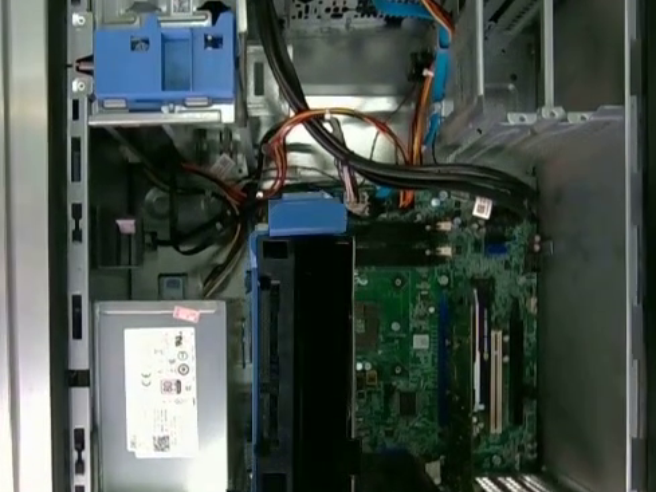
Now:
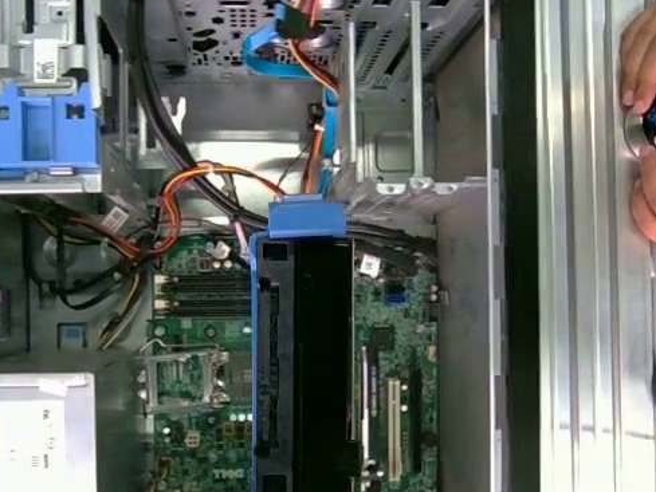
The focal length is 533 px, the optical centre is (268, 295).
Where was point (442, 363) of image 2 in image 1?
[543, 316]
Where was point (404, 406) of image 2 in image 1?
[506, 358]
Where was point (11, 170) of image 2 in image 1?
[148, 102]
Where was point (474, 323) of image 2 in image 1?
[588, 267]
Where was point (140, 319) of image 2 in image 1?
[239, 270]
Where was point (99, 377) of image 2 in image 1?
[227, 307]
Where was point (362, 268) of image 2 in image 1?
[475, 211]
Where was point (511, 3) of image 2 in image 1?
out of view
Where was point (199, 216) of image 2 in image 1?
[297, 168]
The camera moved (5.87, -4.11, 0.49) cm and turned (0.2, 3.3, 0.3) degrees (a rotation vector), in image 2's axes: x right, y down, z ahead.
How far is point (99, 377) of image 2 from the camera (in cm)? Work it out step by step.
In image 1: (227, 307)
Lens distortion: small
Without the rotation = (227, 307) rotated by (-0.2, -3.3, -0.3) degrees = (196, 309)
Disparity in x = 196 − 99 = 97 px
Pixels from centre = 196 − 268 = -72 px
Depth = (focal length × move right − pixels from centre × move ahead) / disparity = (533 × 5.87 − (-72) × 0.49) / 97 = (3128.71 − (-35.28)) / 97 = 3163.99 / 97 = 32.6 cm
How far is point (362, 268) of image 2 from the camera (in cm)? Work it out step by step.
In image 1: (475, 211)
Lens distortion: small
Without the rotation = (475, 211) rotated by (-0.2, -3.3, -0.3) degrees = (440, 214)
Disparity in x = 440 − 362 = 78 px
Pixels from centre = 440 − 268 = 172 px
Depth = (focal length × move right − pixels from centre × move ahead) / disparity = (533 × 5.87 − 172 × 0.49) / 78 = (3128.71 − 84.28) / 78 = 3044.43 / 78 = 39.0 cm
